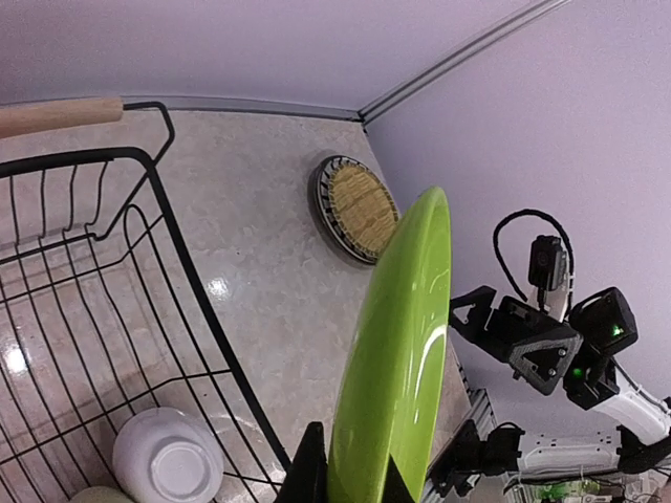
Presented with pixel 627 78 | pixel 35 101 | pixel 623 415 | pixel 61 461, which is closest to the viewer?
pixel 61 461

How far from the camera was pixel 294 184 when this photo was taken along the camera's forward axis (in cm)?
59.3

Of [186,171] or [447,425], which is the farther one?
[447,425]

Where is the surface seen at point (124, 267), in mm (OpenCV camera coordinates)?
(-233, 17, 361)

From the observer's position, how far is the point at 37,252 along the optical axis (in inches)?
11.52

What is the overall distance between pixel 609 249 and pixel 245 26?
73.2cm

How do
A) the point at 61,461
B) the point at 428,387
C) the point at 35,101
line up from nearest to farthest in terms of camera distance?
1. the point at 428,387
2. the point at 61,461
3. the point at 35,101

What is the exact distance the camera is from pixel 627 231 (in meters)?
0.557

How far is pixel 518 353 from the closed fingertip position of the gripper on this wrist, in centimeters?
28.3

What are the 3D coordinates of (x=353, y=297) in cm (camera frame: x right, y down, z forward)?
(2.8, 7.4, 60.5)

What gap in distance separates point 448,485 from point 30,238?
30.28 inches

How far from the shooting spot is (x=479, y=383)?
0.833 metres

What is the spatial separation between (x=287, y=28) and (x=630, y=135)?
0.629m

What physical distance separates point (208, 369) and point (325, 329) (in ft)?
0.655

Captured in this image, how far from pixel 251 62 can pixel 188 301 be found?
35.3 cm

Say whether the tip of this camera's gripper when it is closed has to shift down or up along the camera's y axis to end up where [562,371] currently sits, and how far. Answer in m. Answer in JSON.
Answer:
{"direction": "down", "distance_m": 0.065}

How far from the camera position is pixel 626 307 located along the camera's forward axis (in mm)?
339

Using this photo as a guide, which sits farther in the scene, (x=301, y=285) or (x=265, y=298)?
(x=301, y=285)

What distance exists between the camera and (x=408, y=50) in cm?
63.3

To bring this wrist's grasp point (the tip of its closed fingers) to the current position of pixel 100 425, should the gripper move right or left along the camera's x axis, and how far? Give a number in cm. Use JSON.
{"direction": "left", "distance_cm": 23.5}

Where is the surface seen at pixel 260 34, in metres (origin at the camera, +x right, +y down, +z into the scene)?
(-0.103, -0.295, 0.435)

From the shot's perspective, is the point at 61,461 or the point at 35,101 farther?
the point at 35,101

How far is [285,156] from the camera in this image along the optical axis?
23.62 inches

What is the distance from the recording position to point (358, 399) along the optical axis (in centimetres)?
6.6

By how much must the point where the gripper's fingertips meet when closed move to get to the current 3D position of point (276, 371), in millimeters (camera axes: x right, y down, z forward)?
(-79, 103, 364)

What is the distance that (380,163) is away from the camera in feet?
2.897

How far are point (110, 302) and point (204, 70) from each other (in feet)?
1.108
